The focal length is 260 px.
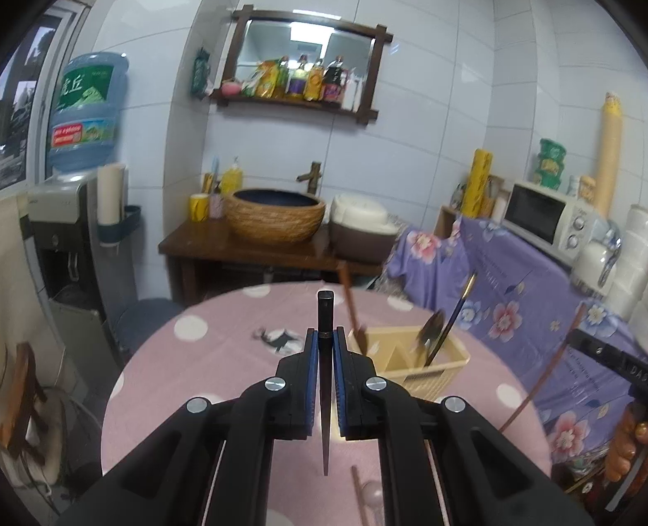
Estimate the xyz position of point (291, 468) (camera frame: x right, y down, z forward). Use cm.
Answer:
(-4.1, 25.3, 23.6)

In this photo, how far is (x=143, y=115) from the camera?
581mm

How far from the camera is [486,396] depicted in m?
0.369

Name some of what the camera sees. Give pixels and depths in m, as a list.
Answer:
- chopstick (325, 365): 0.120 m

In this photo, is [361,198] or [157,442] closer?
[157,442]

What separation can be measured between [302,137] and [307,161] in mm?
122

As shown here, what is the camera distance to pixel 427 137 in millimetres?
1129

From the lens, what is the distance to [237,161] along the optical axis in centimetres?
104.8

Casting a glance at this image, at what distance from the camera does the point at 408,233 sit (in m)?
0.931

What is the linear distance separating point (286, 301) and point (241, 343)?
173 mm

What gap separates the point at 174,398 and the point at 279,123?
1.118 meters

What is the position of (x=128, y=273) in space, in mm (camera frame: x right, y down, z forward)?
(-759, 33, 772)

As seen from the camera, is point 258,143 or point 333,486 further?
point 258,143

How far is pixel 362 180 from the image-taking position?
1.198 metres

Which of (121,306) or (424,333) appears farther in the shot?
(121,306)

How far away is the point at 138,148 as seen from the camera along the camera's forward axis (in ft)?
2.061

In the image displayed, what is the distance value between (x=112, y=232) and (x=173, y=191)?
320mm

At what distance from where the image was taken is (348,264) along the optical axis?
2.791 ft
